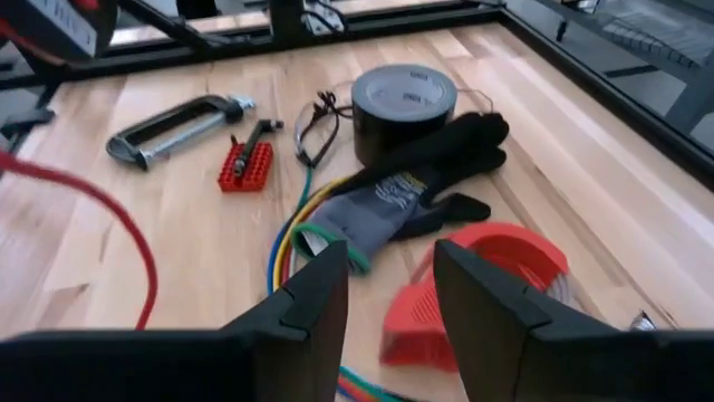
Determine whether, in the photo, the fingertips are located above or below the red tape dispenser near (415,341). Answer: above
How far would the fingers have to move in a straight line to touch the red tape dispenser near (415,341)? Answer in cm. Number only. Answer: 14.1
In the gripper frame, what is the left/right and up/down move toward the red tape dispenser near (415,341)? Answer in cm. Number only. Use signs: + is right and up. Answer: [2.7, -10.8]
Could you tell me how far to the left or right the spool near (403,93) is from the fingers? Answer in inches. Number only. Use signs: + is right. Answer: 1.7
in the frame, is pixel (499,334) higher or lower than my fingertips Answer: lower
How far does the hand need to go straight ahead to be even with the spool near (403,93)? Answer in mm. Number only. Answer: 328
